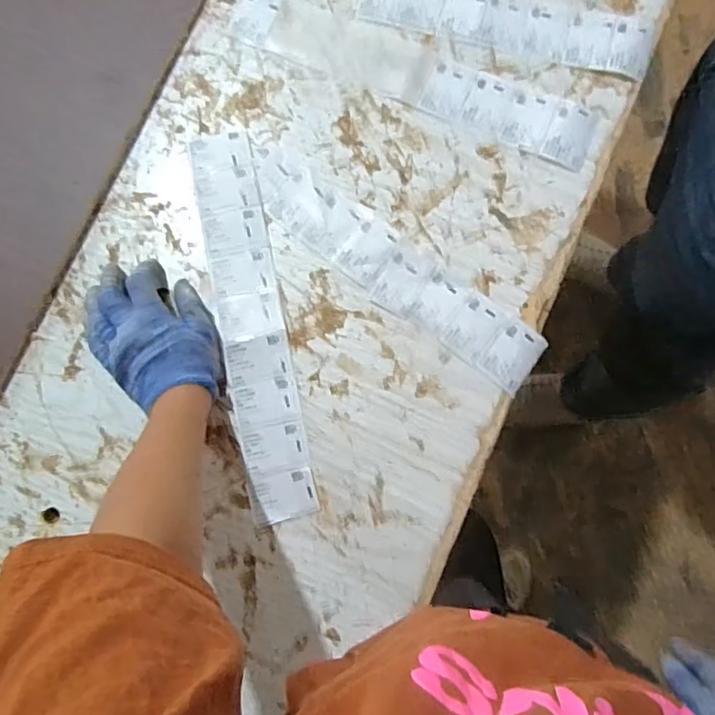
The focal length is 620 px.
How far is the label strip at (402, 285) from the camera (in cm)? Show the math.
Endpoints: (257, 172), (530, 373)
Physical size ~ 31.9 cm
Apparent size = sqrt((530 - 257)**2 + (373 - 172)**2) = 339 px
Distance from the camera = focal length * physical size / apparent size = 620 * 31.9 / 339 = 58.3 cm
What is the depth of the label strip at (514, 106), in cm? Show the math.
Endpoints: (411, 77), (590, 143)
Physical size ~ 18.5 cm
Apparent size = sqrt((590 - 411)**2 + (143 - 77)**2) = 191 px
Distance from the camera = focal length * physical size / apparent size = 620 * 18.5 / 191 = 60.1 cm
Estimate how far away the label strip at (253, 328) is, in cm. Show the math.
Endpoints: (216, 135), (286, 521)
Physical size ~ 37.0 cm
Apparent size = sqrt((286 - 216)**2 + (521 - 135)**2) = 392 px
Distance from the camera = focal length * physical size / apparent size = 620 * 37.0 / 392 = 58.5 cm
